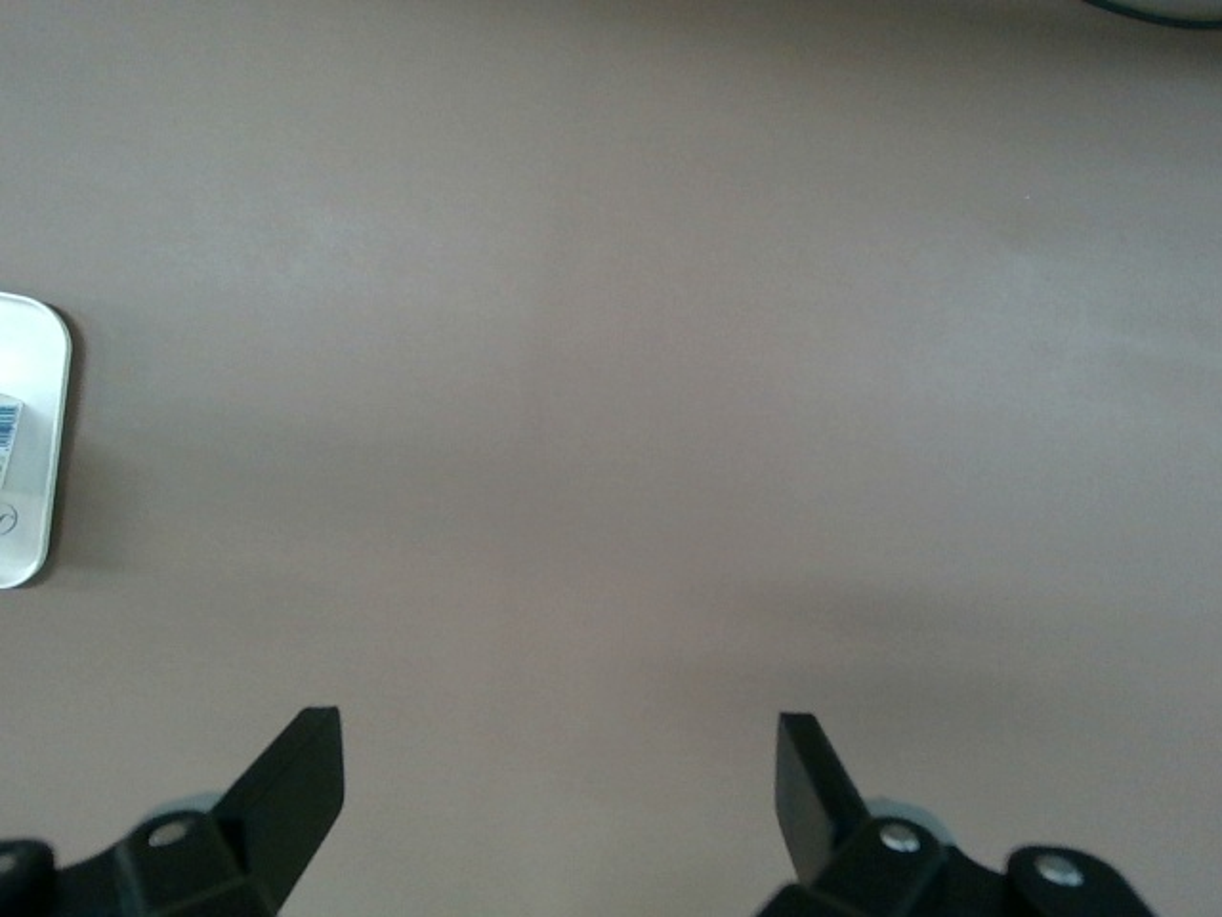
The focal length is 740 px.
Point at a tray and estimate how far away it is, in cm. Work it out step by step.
Location: (29, 461)
Edge pixels: (36, 300), (36, 575)
Size in pixels = 575 - 300 = 275 px
Real size ≈ 20.5 cm
Distance from the camera = focal length × real size / size in pixels = 740 × 20.5 / 275 = 55.2 cm
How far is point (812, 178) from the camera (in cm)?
55.5
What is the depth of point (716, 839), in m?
0.597
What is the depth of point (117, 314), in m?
0.548
